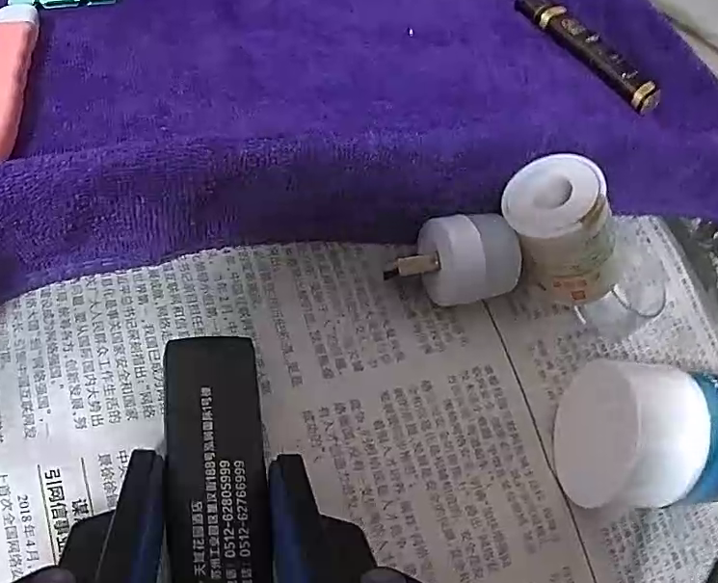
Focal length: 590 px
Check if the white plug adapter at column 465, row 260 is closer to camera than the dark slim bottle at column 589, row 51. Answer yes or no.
yes
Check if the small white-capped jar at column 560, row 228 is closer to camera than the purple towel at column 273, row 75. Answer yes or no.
yes
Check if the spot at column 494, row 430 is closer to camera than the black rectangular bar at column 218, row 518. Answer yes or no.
no
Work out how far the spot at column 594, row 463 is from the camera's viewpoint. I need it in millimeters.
I'd say 131 mm.
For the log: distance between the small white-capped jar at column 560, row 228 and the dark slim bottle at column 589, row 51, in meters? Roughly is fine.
It comes to 0.15 m.
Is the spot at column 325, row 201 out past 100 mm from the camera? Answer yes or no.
yes
